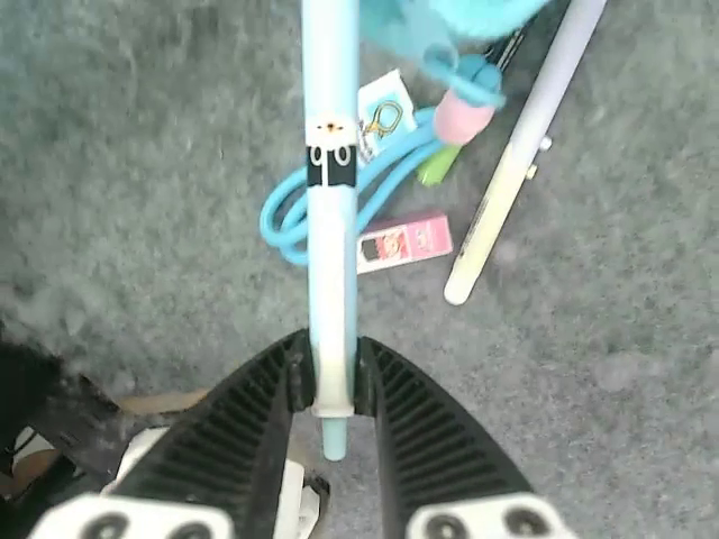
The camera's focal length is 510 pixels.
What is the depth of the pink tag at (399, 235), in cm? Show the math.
Real span: about 1.8 cm
Opposite edges: (396, 220), (406, 263)
Span in the image = sqrt((406 - 396)^2 + (263 - 220)^2) = 44 px
Distance from the camera = focal length * real span / span in the image = 510 * 1.8 / 44 = 20.9 cm
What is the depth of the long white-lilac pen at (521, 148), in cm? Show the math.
Real span: about 1.2 cm
Opposite edges: (508, 143), (536, 155)
Span in the image = sqrt((536 - 508)^2 + (155 - 143)^2) = 30 px
Distance from the camera = focal length * real span / span in the image = 510 * 1.2 / 30 = 20.4 cm
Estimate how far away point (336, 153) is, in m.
0.114
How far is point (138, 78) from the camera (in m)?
0.197
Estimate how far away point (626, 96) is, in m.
0.207
